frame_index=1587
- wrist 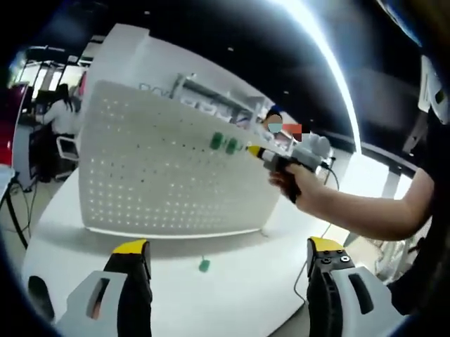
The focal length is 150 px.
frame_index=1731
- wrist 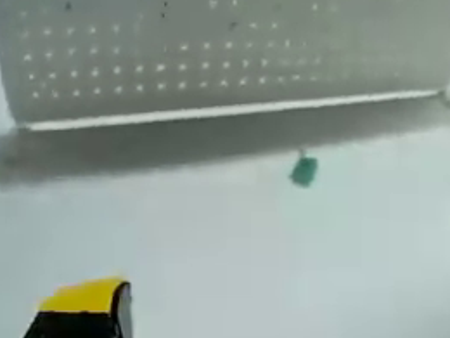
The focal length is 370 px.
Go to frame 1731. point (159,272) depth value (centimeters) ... 31.5
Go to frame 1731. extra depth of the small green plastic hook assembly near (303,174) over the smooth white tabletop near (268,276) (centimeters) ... 9.2
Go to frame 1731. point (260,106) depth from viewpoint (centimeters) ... 49.4
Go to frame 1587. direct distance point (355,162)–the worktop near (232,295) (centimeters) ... 585.7
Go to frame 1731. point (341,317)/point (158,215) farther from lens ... point (158,215)
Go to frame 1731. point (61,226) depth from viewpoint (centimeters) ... 33.6
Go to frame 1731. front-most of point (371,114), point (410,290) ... point (410,290)
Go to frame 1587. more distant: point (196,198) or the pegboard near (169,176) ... point (196,198)
